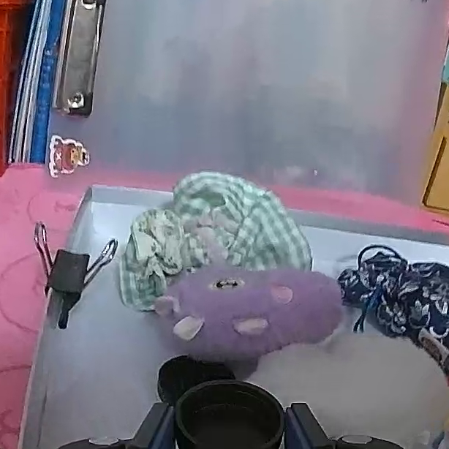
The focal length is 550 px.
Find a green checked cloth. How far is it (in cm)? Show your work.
Position in the image: (214, 234)
Edge pixels: (121, 256), (288, 211)
Size in pixels = √((288 - 121)² + (256 - 211)²) = 173 px
Real size ≈ 8.6 cm
Distance = focal length × real size / size in pixels = 550 × 8.6 / 173 = 27.3 cm
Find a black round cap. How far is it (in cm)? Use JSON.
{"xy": [230, 428], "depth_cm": 14.6}
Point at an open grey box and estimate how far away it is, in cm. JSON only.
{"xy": [90, 380], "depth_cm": 21.4}
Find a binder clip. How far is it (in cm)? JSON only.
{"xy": [72, 270], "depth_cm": 22.8}
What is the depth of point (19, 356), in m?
0.22
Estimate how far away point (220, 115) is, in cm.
41.7
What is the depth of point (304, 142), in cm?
44.0
